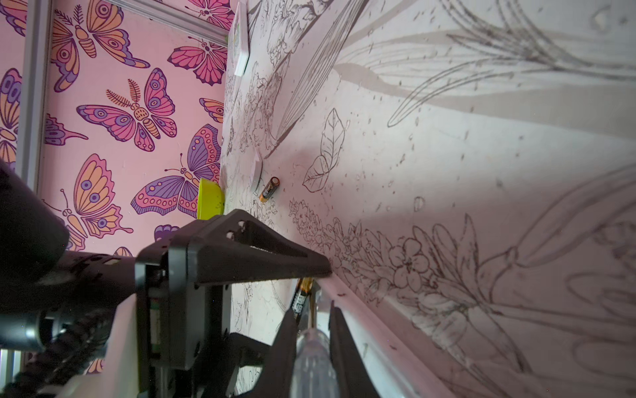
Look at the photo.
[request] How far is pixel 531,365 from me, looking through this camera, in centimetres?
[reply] about 6.7 centimetres
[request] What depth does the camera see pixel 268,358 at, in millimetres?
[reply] about 67 millimetres
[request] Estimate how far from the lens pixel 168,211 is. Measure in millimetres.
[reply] about 631 millimetres
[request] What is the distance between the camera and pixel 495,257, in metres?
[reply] about 0.076 metres
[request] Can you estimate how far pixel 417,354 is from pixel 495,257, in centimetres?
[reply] about 5.3 centimetres
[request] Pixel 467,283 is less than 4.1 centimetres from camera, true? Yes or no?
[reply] no
